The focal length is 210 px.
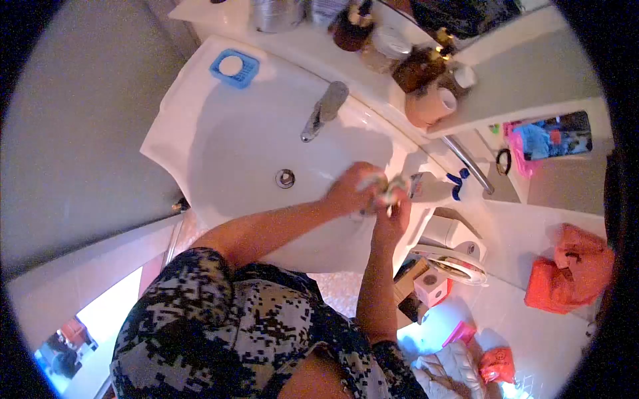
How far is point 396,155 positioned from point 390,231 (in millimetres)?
264

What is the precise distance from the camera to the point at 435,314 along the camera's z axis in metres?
1.240

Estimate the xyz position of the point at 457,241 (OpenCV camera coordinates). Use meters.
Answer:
(0.642, 0.171, 0.695)

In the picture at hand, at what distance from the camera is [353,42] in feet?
0.763

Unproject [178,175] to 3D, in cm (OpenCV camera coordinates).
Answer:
(-31.8, -6.4, 43.1)

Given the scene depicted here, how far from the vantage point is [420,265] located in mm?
815

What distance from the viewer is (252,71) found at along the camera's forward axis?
43.6 cm

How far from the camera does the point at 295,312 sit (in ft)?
0.718

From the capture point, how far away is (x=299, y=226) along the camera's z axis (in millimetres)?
352

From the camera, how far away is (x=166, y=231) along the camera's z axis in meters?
1.092

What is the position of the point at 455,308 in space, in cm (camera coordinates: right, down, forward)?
(116.2, 84.6, 112.3)

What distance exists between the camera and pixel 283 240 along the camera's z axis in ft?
1.115

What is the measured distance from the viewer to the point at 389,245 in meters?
0.360
